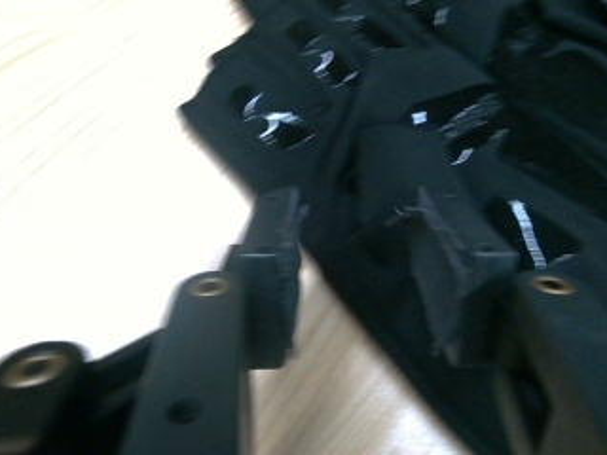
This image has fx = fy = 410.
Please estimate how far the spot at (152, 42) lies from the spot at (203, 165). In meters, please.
About 0.060 meters.
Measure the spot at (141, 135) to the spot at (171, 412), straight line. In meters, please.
About 0.111 meters.
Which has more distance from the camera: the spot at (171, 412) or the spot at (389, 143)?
The spot at (389, 143).
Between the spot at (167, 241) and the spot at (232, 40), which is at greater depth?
The spot at (232, 40).
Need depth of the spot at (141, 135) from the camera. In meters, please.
About 0.141 meters.
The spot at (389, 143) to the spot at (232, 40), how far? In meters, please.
About 0.076 meters.
